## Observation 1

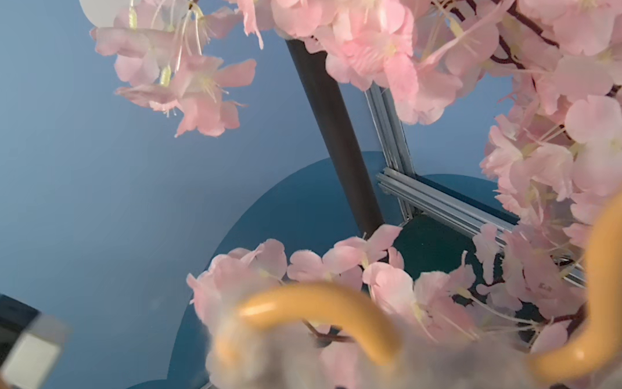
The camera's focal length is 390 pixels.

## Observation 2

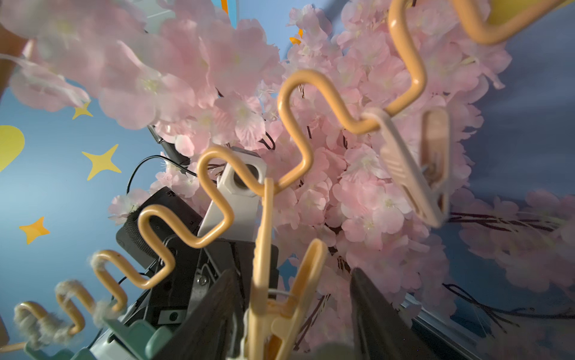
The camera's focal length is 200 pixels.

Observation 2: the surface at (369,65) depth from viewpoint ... 16.9 centimeters
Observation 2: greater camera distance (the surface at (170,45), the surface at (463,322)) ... The surface at (463,322)
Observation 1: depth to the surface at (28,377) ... 17.7 centimeters
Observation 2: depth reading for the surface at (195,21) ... 11.2 centimeters
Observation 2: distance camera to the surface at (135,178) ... 61.7 centimeters
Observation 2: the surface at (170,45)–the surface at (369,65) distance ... 14.6 centimeters
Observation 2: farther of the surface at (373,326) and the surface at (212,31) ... The surface at (212,31)
